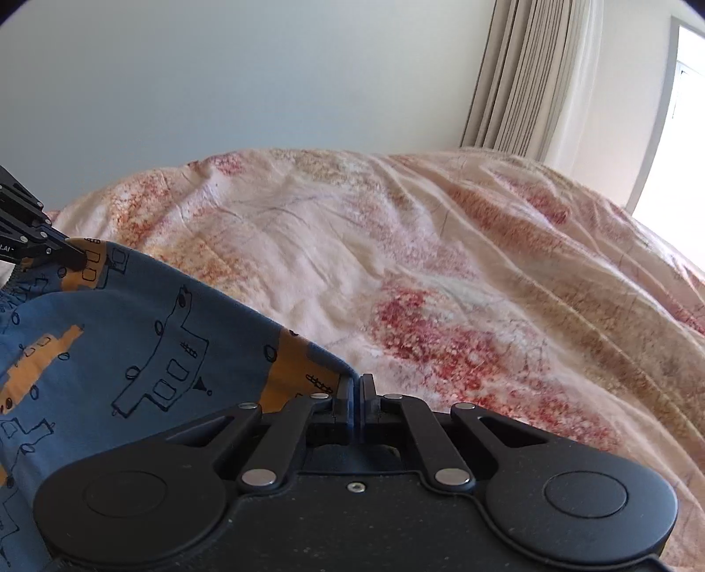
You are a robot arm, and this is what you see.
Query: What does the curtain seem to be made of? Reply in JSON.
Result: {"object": "curtain", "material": "fabric"}
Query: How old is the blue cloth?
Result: Can't tell from the photo.
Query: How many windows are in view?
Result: One, partly visible.
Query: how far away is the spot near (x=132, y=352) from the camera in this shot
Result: Estimated at 16.4 cm.
